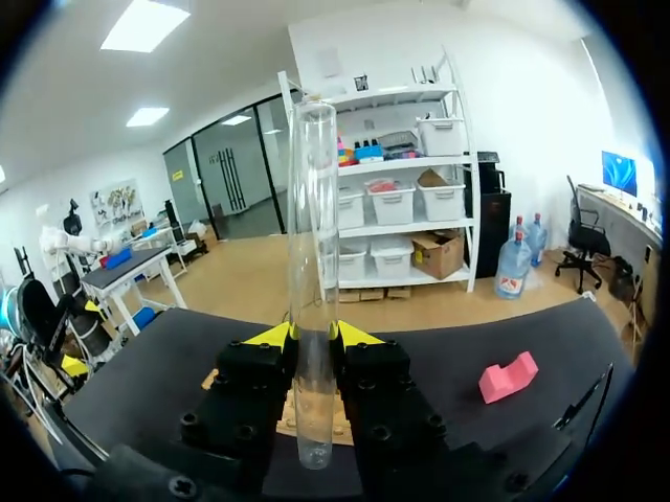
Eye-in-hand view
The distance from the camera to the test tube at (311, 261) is 94 mm.
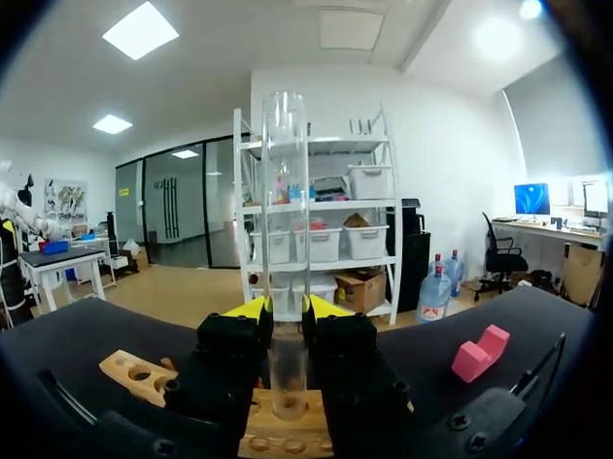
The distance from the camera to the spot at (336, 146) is 1510 mm.
